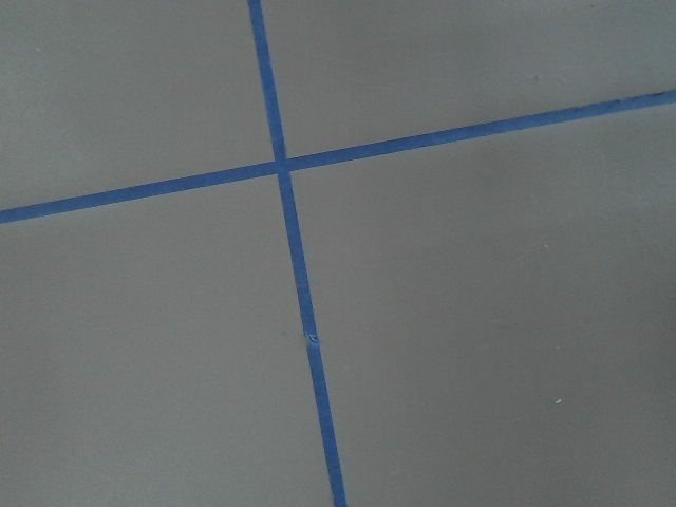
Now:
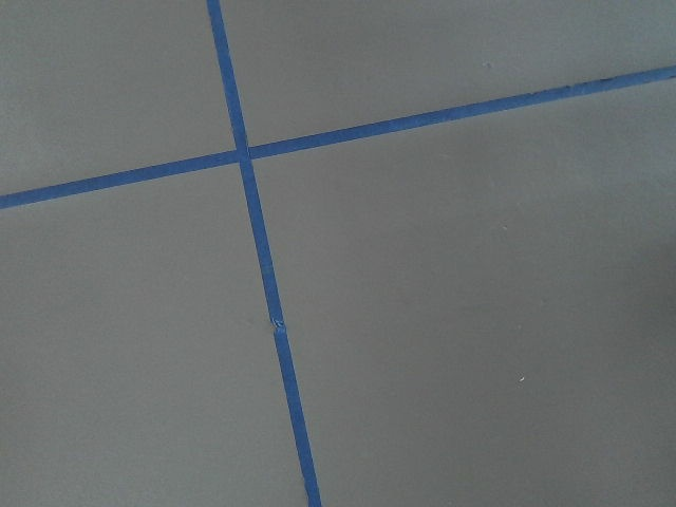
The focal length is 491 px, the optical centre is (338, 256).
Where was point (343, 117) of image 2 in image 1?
[384, 130]
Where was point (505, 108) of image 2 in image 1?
[551, 122]
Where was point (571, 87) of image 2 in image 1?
[622, 101]
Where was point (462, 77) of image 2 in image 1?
[507, 90]
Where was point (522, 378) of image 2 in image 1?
[560, 402]
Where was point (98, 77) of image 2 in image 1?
[139, 85]
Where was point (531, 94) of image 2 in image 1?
[580, 108]
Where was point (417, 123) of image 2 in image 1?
[459, 136]
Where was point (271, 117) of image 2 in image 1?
[311, 128]
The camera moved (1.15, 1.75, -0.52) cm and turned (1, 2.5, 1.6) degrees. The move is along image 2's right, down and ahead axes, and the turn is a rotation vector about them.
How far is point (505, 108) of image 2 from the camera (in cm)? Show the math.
In image 1: (551, 122)
Lens distortion: small
Without the rotation = (551, 122) rotated by (-1, -2.5, -1.6) degrees = (521, 128)
Shift in y = 128 − 108 = 20 px
Pixels from centre = 128 − 256 = -128 px
Depth = (focal length × move down − pixels from centre × move ahead) ÷ shift = (491 × 1.75 − (-128) × (-0.52)) ÷ 20 = (859.25 − 66.56) ÷ 20 = 792.69 ÷ 20 = 39.6 cm
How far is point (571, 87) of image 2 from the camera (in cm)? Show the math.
In image 1: (622, 101)
Lens distortion: small
Without the rotation = (622, 101) rotated by (-1, -2.5, -1.6) degrees = (589, 107)
Shift in y = 107 − 87 = 20 px
Pixels from centre = 107 − 256 = -149 px
Depth = (focal length × move down − pixels from centre × move ahead) ÷ shift = (491 × 1.75 − (-149) × (-0.52)) ÷ 20 = (859.25 − 77.48) ÷ 20 = 781.77 ÷ 20 = 39.1 cm
